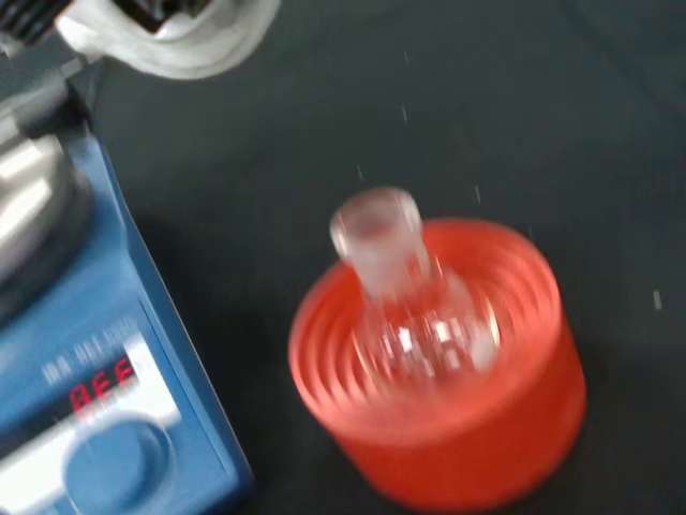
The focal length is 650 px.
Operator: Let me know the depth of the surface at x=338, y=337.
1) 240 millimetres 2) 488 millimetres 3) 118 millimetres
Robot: 1) 240 millimetres
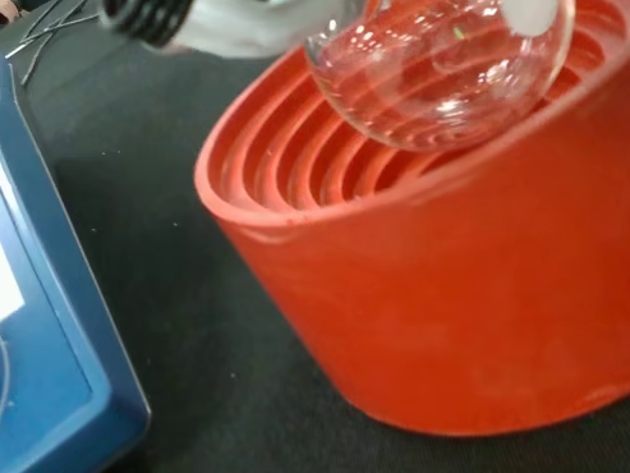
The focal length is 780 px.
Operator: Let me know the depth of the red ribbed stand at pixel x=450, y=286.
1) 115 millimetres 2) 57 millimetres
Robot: 1) 115 millimetres
